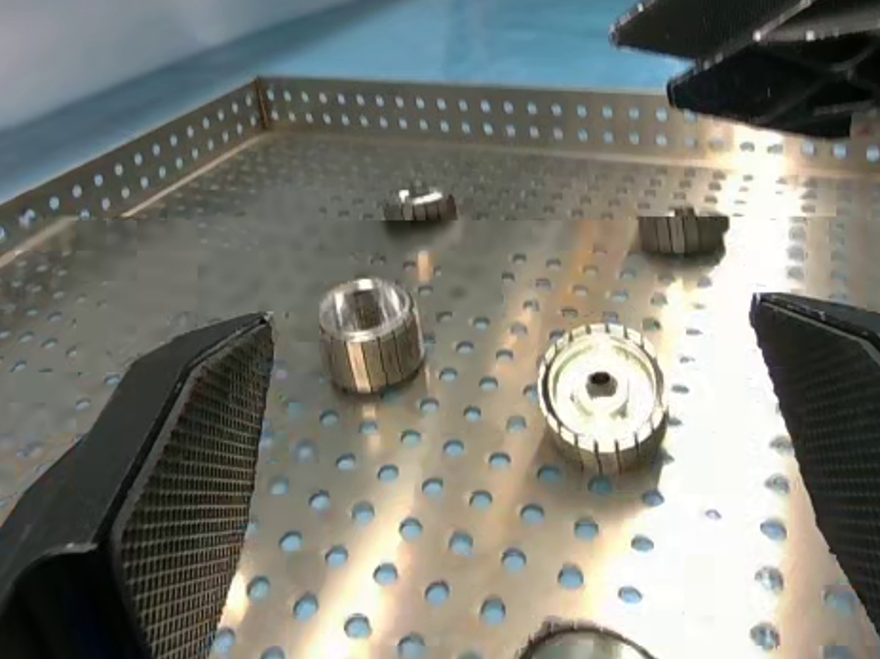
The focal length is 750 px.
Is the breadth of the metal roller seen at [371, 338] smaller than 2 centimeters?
No.

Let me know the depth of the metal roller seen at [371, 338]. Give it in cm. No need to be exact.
26

